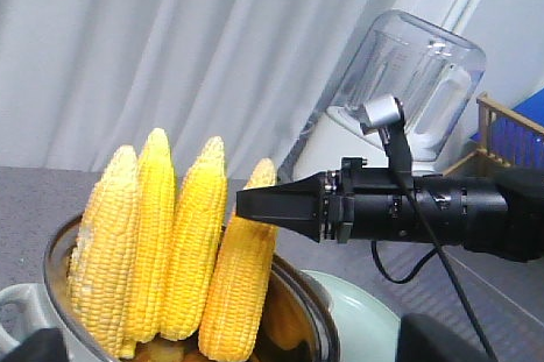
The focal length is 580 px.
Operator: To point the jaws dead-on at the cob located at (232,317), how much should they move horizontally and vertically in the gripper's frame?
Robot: Right by 0.7 cm; down by 19.0 cm.
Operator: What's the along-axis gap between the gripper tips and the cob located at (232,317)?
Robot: About 32.6 cm.
